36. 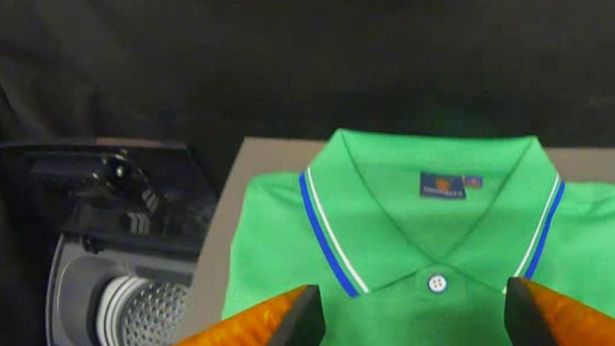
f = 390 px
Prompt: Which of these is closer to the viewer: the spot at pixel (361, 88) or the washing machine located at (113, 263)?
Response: That would be the washing machine located at (113, 263).

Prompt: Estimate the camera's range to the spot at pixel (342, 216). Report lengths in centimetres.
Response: Roughly 23.3 centimetres.

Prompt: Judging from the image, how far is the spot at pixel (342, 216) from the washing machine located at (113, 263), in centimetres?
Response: Close to 49.0 centimetres.

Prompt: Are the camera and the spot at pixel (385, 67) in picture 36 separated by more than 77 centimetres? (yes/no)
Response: No.

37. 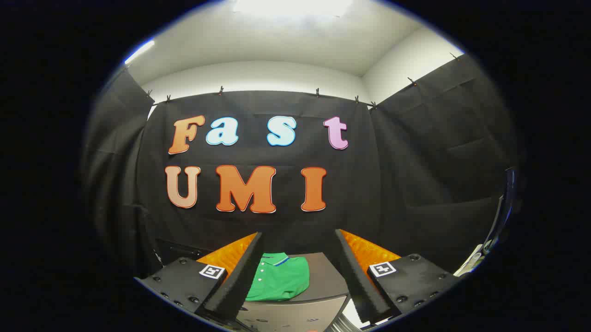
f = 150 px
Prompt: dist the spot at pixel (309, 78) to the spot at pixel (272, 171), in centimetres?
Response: Somewhere around 168.4 centimetres.

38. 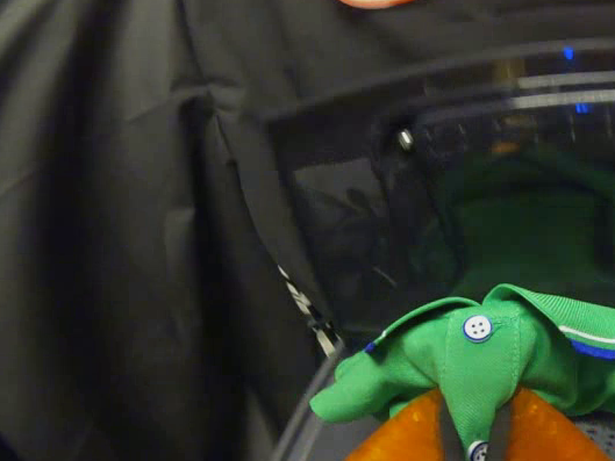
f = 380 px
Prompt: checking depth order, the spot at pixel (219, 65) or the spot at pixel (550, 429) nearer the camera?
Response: Closer: the spot at pixel (550, 429)

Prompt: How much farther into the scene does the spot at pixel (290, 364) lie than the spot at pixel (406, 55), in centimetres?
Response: 26.7 centimetres farther.

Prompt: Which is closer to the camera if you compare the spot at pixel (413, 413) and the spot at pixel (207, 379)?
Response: The spot at pixel (413, 413).

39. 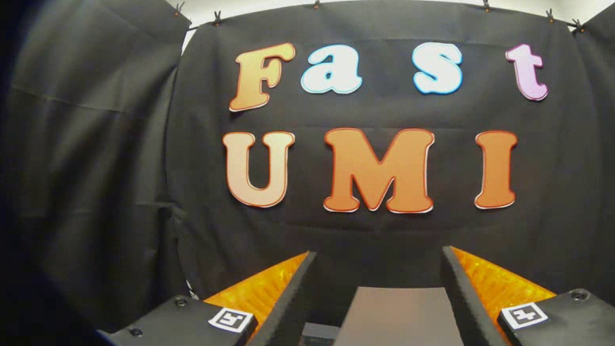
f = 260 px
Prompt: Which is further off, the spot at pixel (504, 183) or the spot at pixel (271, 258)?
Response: The spot at pixel (271, 258), I'd say.

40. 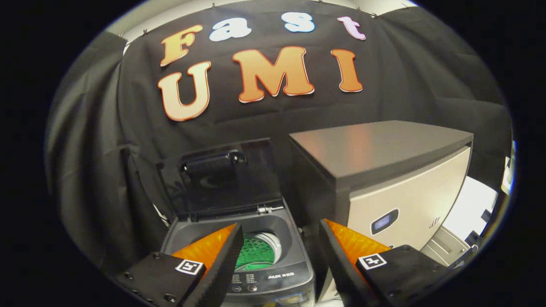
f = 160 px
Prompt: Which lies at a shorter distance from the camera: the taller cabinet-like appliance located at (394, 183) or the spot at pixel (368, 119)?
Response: The taller cabinet-like appliance located at (394, 183), I think.

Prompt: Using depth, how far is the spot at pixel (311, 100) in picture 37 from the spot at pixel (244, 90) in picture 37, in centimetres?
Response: About 58.6 centimetres.

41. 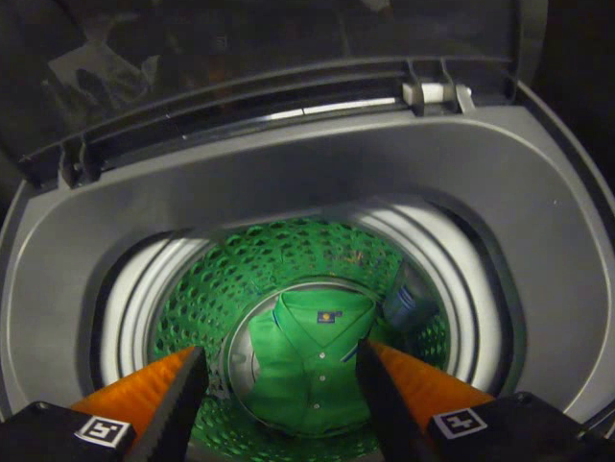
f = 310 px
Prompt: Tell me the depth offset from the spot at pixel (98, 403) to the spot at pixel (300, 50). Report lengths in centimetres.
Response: 6.6 centimetres farther.

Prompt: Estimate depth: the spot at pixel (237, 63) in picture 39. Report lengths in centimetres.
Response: The depth is 102.4 centimetres.

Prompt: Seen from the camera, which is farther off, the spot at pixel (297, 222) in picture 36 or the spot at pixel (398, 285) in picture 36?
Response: It would be the spot at pixel (297, 222) in picture 36.

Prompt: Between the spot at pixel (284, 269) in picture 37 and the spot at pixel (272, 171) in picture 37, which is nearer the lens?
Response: The nearer one is the spot at pixel (284, 269) in picture 37.

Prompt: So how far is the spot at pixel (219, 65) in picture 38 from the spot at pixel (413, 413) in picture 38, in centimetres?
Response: The distance is about 71.3 centimetres.

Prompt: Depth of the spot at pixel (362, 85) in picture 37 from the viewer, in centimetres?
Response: Its depth is about 193.6 centimetres.

